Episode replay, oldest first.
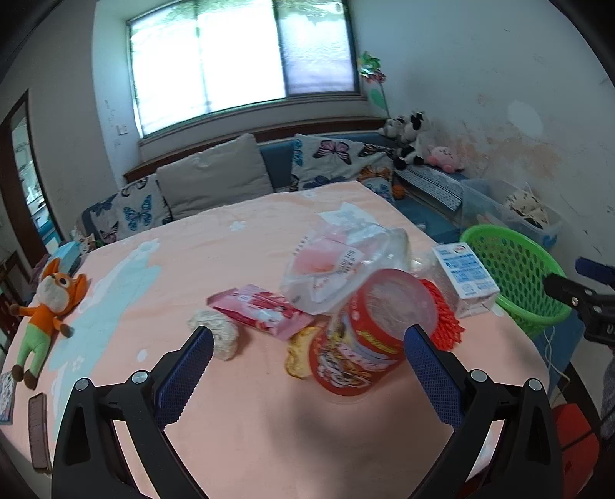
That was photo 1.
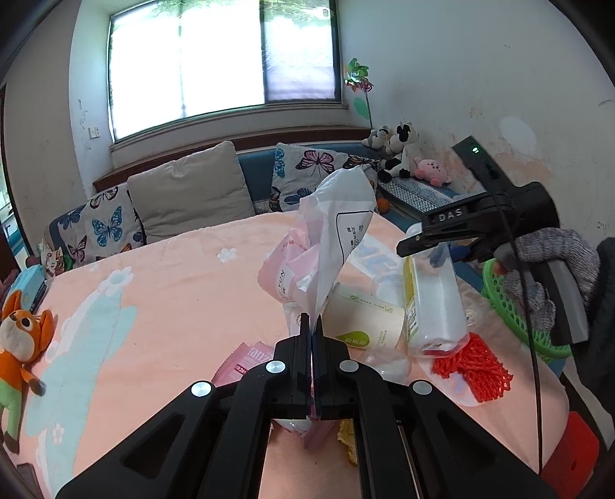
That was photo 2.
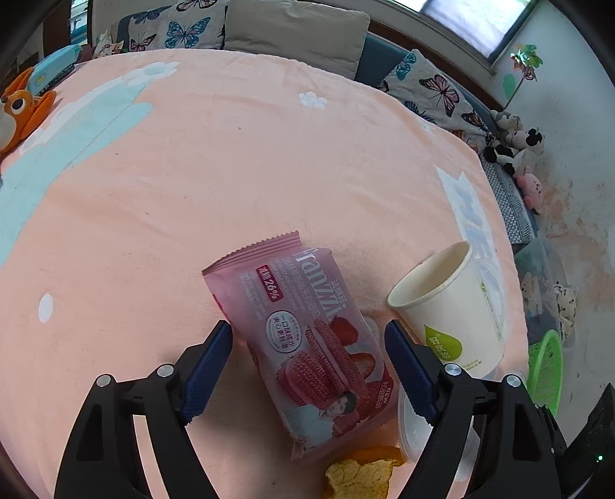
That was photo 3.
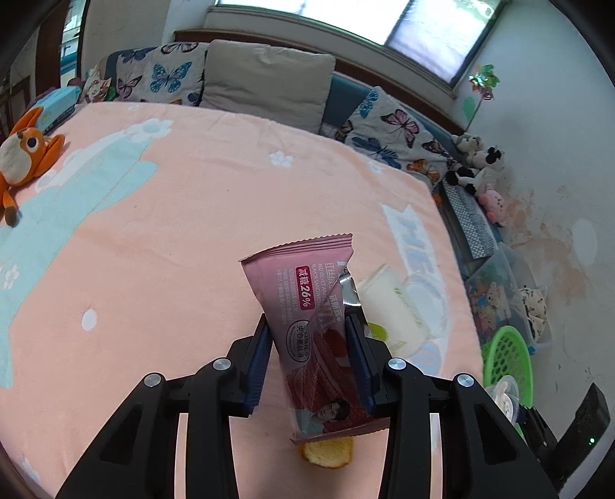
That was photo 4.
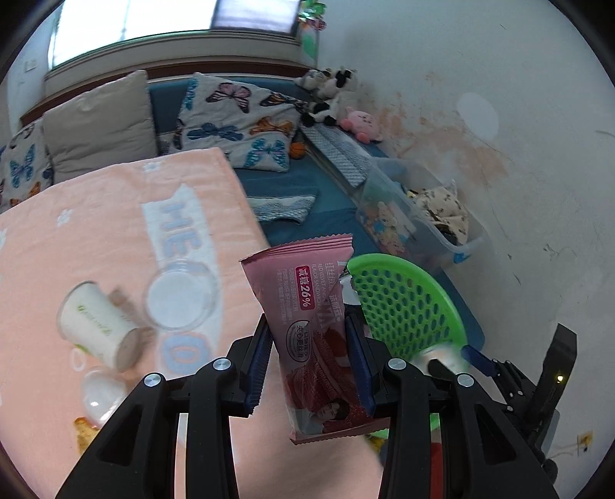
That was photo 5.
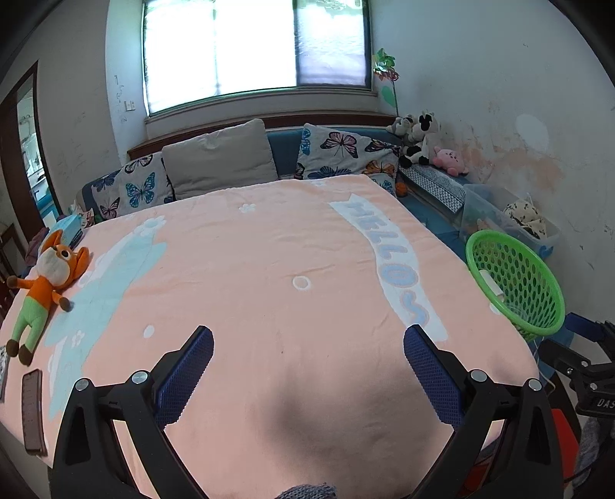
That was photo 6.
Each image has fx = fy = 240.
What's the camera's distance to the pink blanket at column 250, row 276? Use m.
0.340m.

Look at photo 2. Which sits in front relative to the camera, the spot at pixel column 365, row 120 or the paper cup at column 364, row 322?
The paper cup at column 364, row 322.

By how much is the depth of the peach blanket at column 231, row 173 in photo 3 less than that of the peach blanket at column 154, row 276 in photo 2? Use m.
0.212m.

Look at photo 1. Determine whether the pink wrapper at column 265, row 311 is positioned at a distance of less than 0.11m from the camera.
Nope.

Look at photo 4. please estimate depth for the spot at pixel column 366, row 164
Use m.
0.445m.

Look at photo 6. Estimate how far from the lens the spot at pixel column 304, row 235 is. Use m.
0.421m.

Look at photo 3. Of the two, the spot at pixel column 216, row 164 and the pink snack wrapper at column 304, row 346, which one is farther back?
The spot at pixel column 216, row 164.

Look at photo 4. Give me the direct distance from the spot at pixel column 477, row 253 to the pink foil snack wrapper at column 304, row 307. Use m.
1.050m.

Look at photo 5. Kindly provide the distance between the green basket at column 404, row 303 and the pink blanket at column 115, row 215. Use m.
0.518m.

